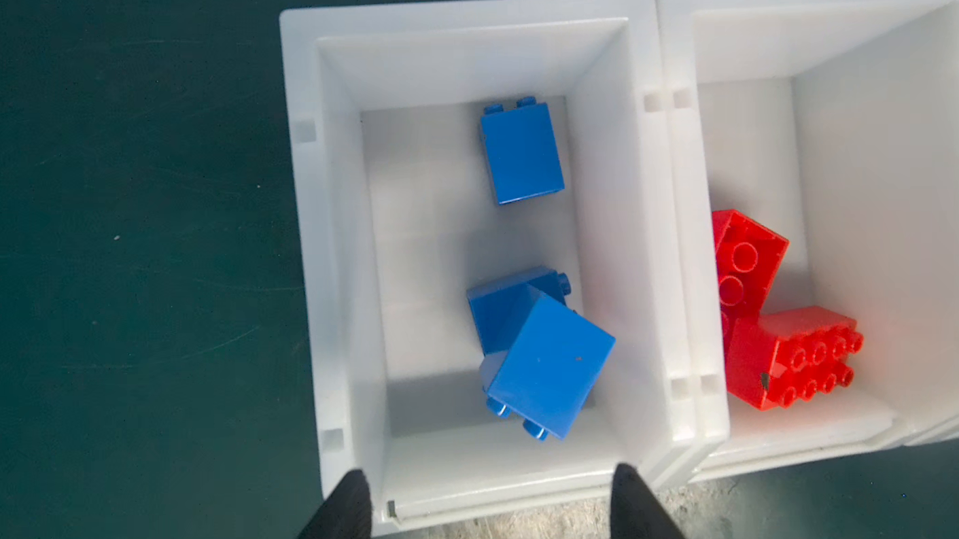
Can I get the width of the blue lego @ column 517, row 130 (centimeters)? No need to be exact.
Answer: ~3 centimeters.
